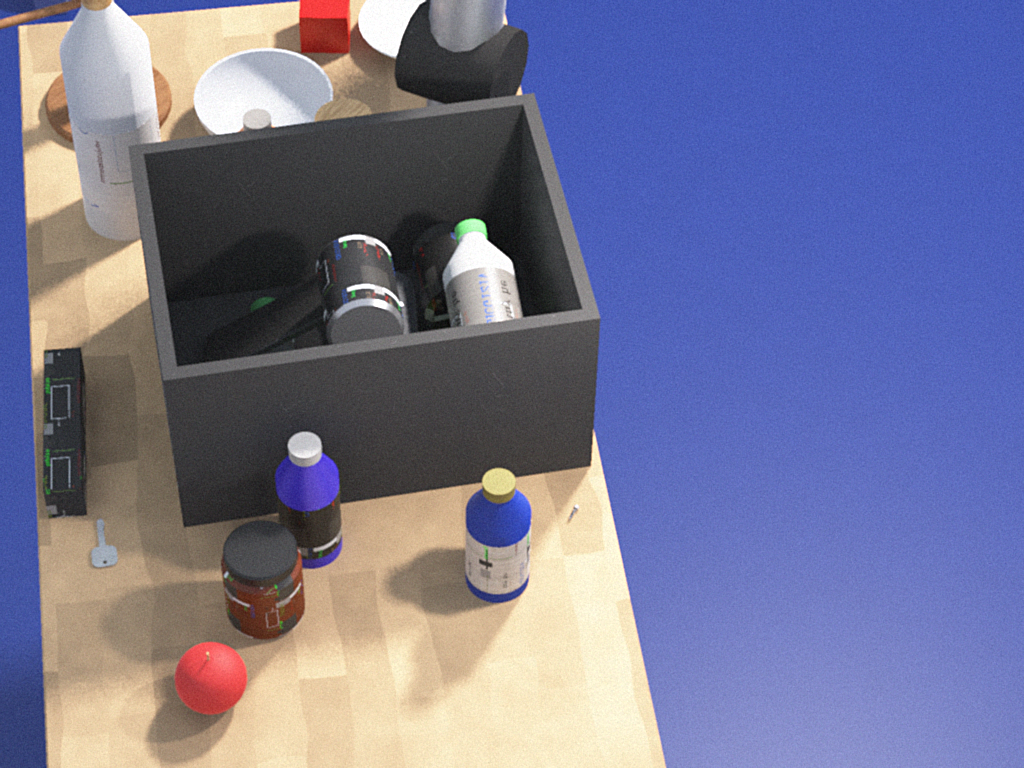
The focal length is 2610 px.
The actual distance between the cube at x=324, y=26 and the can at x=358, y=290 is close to 54 cm.
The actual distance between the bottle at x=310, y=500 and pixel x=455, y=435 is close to 17 cm.
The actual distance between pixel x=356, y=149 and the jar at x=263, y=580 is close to 47 cm.
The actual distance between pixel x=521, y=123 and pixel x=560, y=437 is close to 32 cm.
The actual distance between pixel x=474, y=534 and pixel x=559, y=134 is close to 186 cm.
